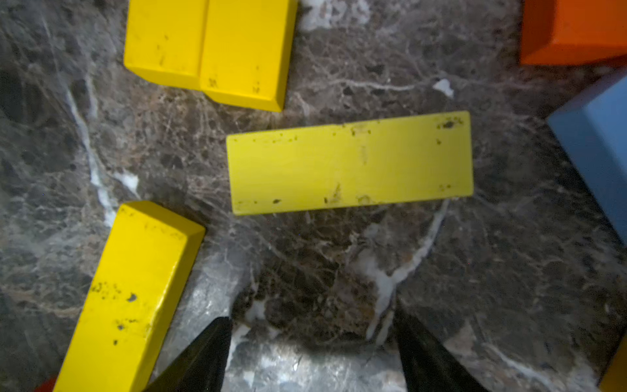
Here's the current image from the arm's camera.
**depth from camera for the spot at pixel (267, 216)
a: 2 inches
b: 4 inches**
b

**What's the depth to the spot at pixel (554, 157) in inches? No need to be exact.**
4 inches

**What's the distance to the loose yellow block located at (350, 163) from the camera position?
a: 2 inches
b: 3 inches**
b

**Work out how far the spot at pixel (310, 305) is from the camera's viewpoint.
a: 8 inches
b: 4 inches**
b

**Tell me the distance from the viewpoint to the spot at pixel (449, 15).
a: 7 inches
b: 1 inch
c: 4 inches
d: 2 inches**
c

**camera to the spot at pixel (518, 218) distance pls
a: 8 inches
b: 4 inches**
b

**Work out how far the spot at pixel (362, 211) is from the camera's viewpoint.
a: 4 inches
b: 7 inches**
a

